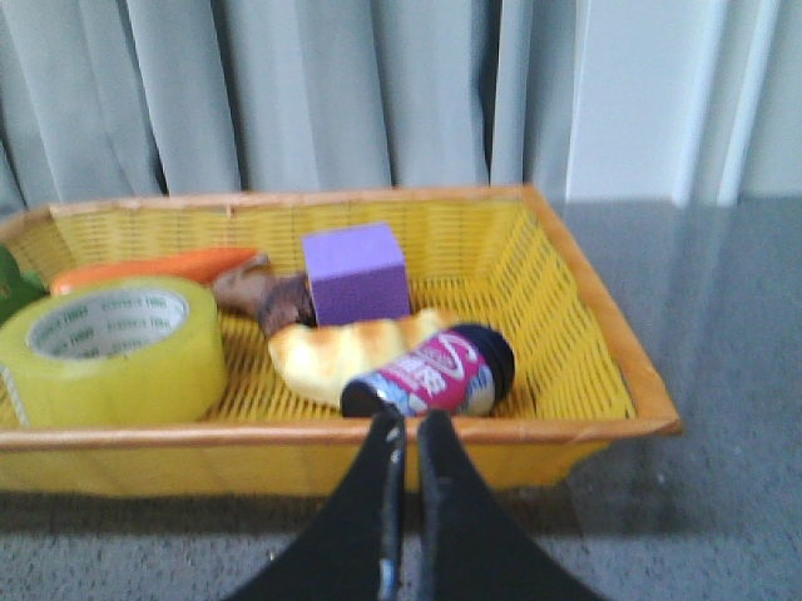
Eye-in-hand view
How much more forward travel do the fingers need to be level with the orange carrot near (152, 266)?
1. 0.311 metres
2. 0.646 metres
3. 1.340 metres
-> 1
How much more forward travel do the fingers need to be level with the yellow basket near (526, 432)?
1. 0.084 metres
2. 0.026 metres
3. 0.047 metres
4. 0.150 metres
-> 1
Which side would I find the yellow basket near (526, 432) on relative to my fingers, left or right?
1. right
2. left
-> 1
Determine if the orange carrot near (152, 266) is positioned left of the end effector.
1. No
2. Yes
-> 2
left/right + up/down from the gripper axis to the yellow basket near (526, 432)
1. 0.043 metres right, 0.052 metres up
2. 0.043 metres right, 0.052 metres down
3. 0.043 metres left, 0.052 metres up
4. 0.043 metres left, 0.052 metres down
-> 2
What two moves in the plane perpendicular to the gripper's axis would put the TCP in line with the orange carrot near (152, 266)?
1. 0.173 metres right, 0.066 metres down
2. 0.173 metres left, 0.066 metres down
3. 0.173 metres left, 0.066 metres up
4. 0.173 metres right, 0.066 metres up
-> 2
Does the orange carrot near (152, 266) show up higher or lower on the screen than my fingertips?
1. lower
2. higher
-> 2
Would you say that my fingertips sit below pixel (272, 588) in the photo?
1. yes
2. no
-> 2
